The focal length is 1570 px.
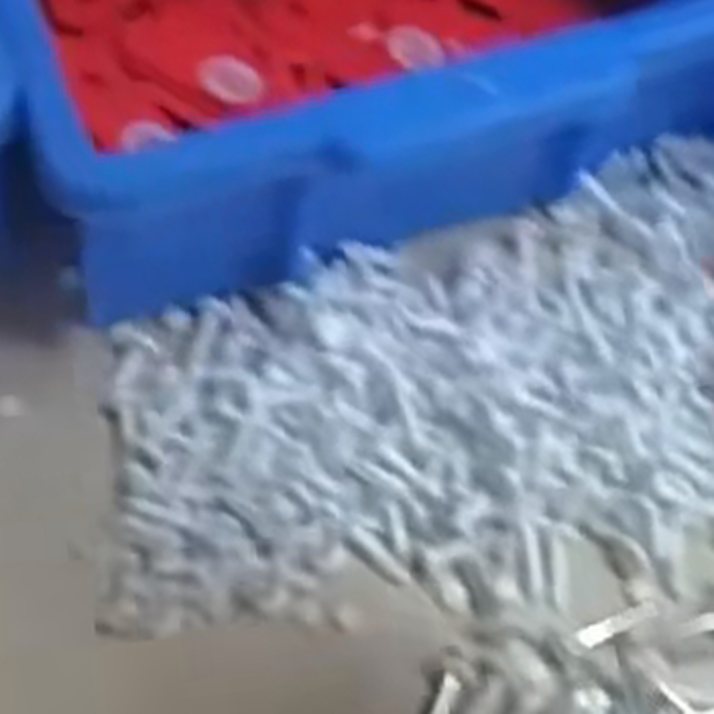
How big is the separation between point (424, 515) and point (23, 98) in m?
0.165

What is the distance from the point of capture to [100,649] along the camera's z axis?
0.437 metres

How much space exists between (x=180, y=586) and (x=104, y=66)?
168 mm

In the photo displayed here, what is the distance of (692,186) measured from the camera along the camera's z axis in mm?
521

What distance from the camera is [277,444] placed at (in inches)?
18.18

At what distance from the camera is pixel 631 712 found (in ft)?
1.468

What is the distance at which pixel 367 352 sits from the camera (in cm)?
47.5

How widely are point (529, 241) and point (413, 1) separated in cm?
9.5

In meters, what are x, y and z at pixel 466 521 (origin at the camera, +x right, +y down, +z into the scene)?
(0.031, 0.046, 0.462)

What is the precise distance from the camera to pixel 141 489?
1.498 feet

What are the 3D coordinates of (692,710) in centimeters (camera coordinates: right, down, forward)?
(9.0, 9.5, 44.8)

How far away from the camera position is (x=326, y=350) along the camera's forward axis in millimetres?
472

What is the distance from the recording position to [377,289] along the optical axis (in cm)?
49.7

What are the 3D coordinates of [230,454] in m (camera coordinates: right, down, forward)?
(-0.037, 0.028, 0.460)

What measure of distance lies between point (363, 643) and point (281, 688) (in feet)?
0.085

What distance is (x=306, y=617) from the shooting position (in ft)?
1.484

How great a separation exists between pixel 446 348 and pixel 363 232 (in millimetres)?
49
